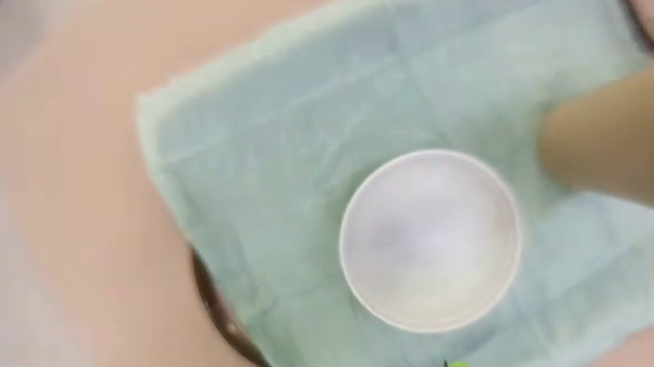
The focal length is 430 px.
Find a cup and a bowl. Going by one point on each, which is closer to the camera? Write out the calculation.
Cup: pixel (646, 135), depth ≈ 16.4 cm
Bowl: pixel (431, 241), depth ≈ 29.5 cm
Depths: 16.4 < 29.5
Answer: cup
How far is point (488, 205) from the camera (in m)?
0.287
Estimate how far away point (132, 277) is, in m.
0.297
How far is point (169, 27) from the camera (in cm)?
26.9
